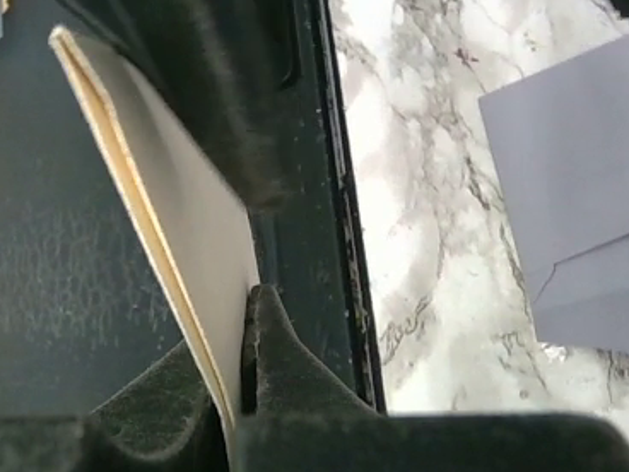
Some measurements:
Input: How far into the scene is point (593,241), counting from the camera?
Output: Roughly 30.1 centimetres.
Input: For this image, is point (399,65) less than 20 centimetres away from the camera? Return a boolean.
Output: False
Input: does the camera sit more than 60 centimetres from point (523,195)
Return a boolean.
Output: False
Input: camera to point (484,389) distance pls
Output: I'd say 31.8 centimetres.
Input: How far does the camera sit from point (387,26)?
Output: 38.7 centimetres, roughly.
